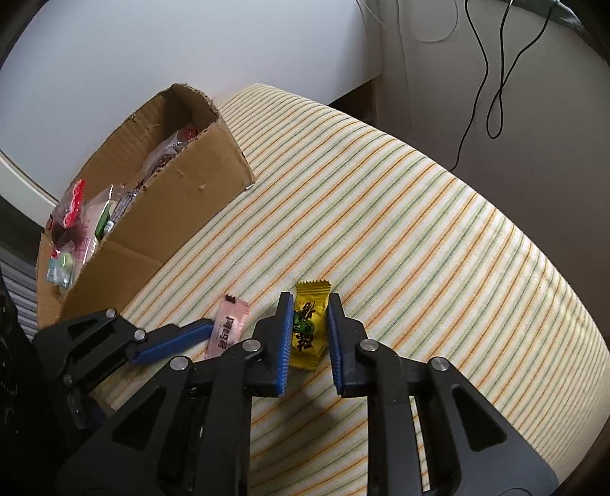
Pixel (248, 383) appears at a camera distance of 6 cm.
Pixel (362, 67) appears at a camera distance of 35 cm.
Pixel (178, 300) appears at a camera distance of 14 cm.
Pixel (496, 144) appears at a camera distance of 30 cm.
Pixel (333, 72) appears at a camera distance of 32 cm.
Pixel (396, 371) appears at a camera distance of 6 cm.
